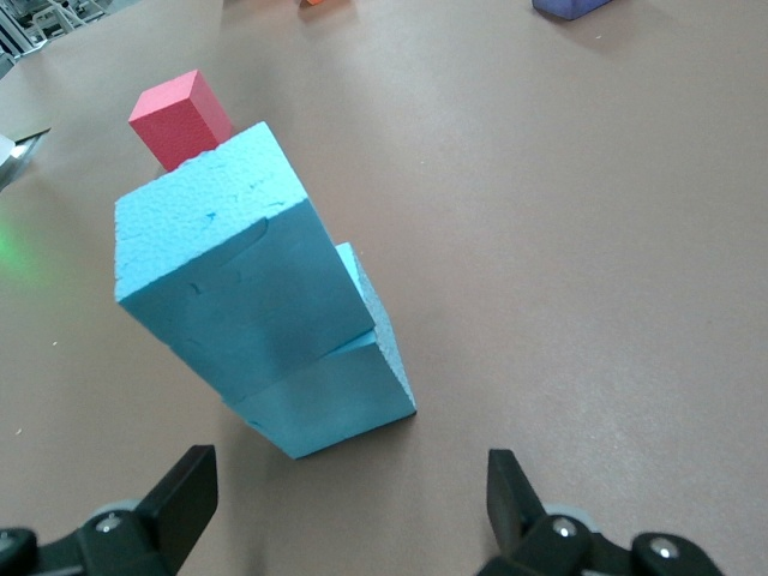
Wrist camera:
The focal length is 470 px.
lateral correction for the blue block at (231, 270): Left
